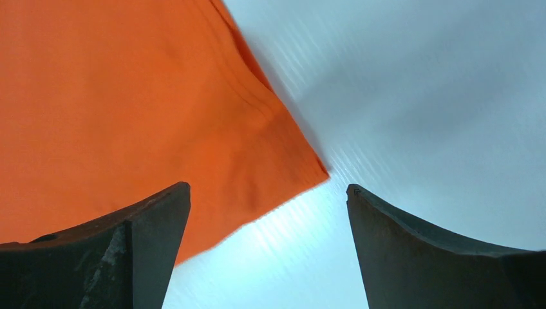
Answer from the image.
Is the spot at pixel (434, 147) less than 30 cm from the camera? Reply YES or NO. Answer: YES.
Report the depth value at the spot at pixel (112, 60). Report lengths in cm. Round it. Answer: Somewhere near 20 cm.
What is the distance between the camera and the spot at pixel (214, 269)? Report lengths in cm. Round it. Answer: It's about 24 cm away.
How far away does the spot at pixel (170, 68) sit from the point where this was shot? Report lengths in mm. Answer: Looks like 197 mm.
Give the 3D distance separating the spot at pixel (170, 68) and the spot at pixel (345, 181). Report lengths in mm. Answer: Approximately 146 mm.
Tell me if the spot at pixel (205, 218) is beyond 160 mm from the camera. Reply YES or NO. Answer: YES.
